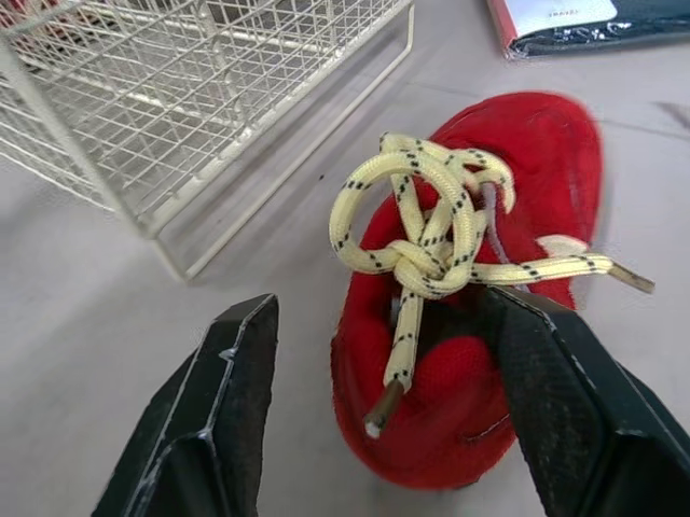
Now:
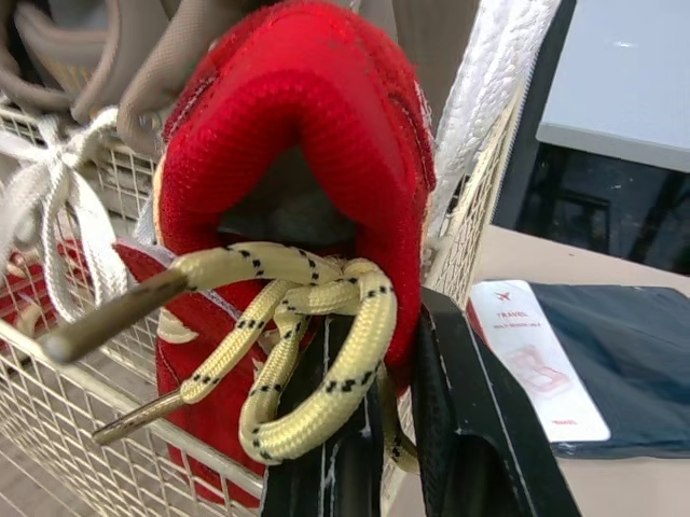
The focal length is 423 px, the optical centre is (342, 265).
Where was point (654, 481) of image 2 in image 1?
[665, 52]
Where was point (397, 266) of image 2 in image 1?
moved
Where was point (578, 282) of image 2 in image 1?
out of view
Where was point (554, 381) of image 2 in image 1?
out of view
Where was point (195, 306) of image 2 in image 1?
on the gripper
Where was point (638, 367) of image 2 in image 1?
out of view
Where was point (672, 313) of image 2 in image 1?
out of view
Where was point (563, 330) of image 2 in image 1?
out of view
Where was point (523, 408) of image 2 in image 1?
on the gripper
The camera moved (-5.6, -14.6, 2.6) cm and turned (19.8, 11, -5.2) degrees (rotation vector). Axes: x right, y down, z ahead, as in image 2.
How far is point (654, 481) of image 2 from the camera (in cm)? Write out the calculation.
Match in image 1: (665, 52)
Lens distortion: too large to triangulate
Depth: about 25.3 cm
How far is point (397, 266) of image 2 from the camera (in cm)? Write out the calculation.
Match in image 1: it moved, so can't triangulate
Depth: about 6.9 cm
